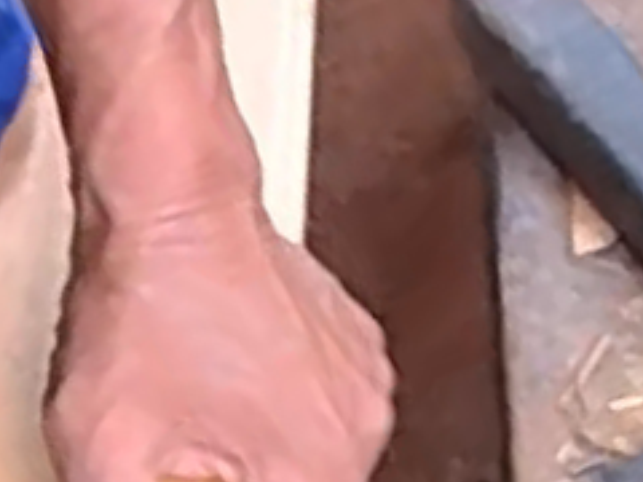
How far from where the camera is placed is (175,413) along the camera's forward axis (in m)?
0.442

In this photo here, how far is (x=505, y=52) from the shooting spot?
2.159 feet

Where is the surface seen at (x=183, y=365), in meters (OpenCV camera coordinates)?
(-0.035, 0.032, 0.447)

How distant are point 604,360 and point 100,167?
0.181 m

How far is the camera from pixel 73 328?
1.477 feet

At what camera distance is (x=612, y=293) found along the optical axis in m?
0.579

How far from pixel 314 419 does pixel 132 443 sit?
0.050 meters

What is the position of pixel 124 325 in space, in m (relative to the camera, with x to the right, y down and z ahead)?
(-0.050, 0.022, 0.446)

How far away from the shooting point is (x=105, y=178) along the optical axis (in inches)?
18.02

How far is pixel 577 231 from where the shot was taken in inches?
23.69

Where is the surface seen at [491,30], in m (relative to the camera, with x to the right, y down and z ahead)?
(0.065, -0.080, 0.663)

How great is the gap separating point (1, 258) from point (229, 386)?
0.428 feet

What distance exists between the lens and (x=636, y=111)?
61.2cm

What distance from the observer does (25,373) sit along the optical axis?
50.1 cm

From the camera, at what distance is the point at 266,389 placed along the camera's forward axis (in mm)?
453

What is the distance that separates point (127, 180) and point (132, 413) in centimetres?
6.2

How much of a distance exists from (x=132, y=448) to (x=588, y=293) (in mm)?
201

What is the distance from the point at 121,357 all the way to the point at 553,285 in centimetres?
19.2
